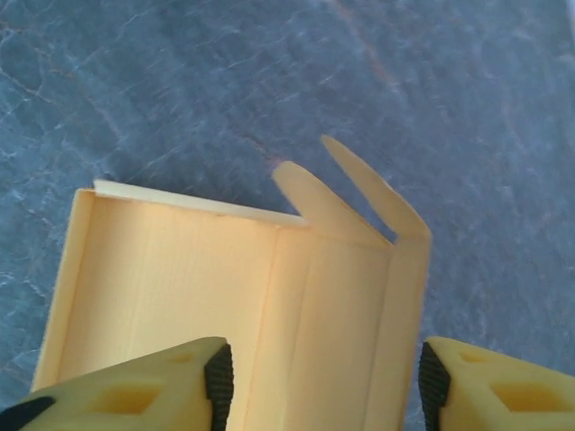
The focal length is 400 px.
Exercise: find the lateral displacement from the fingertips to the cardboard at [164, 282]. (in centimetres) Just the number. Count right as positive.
-8.5
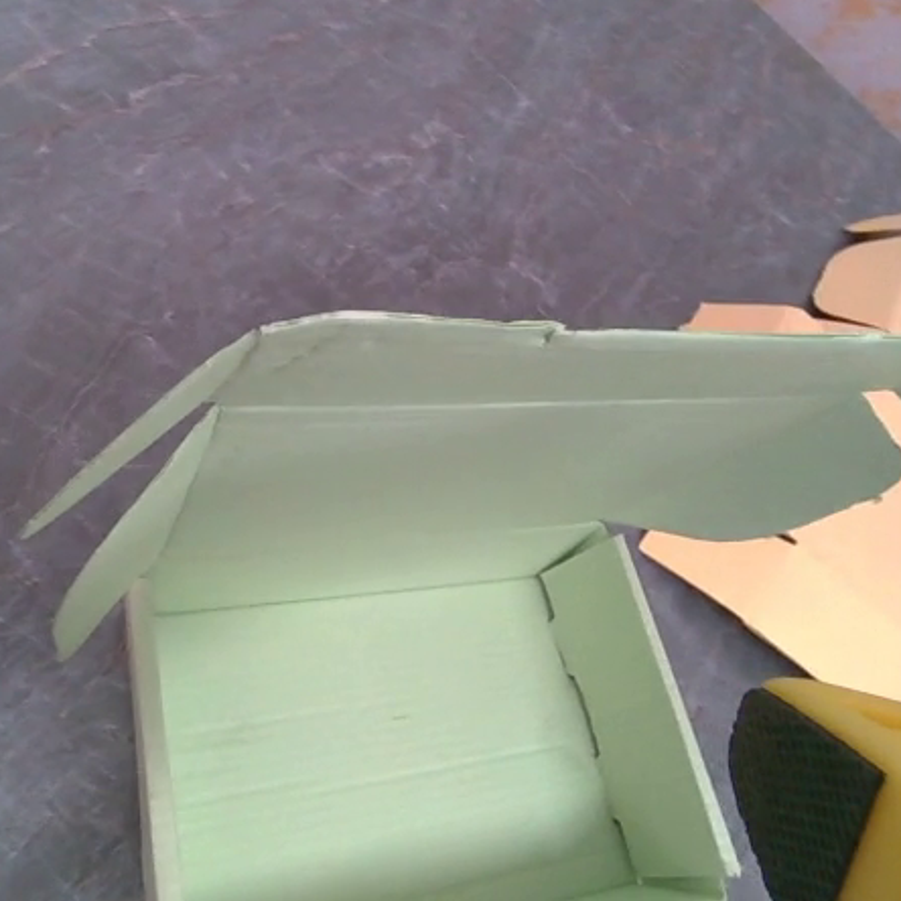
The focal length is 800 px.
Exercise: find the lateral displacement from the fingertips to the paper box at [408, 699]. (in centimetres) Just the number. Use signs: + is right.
2.0
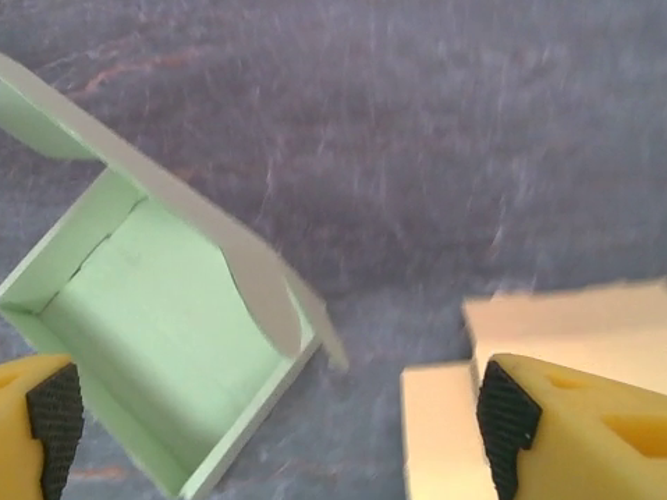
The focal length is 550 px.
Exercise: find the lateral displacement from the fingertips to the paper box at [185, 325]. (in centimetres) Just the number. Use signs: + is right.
-5.2
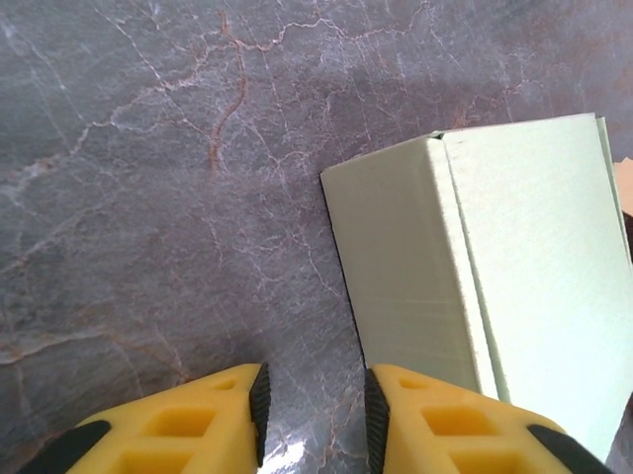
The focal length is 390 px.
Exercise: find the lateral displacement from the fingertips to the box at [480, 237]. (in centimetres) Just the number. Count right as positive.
4.0
